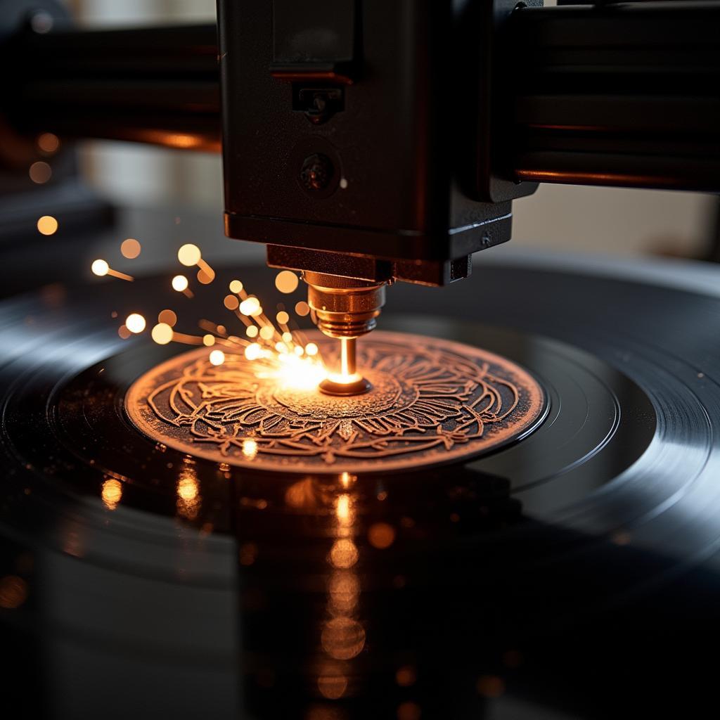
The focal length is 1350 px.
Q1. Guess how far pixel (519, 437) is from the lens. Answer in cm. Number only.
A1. 31.0

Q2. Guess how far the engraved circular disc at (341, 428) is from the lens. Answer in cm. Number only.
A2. 31.4

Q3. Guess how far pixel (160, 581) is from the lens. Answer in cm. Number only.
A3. 25.1

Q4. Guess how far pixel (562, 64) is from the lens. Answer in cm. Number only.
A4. 28.5

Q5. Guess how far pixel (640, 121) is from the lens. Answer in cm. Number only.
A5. 27.8

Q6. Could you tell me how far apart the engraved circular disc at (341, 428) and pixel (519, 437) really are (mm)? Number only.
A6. 41

